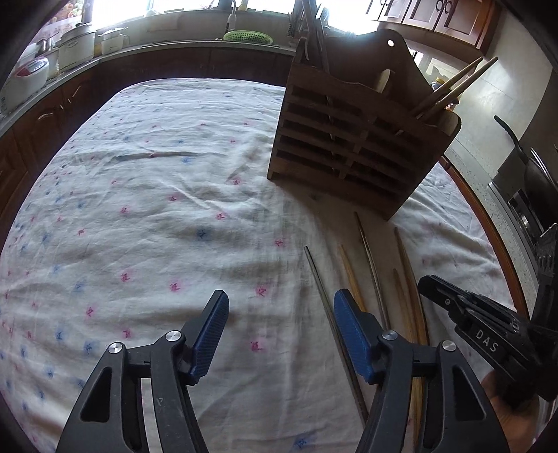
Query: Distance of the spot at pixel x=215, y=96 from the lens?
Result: ~308 mm
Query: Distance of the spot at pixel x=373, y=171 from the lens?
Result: ~179 mm
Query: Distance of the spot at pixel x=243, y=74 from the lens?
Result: ~889 mm
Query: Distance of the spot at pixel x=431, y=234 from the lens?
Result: ~227 mm
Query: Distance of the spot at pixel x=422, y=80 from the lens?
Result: ~134 mm
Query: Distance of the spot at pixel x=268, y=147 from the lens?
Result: ~236 mm
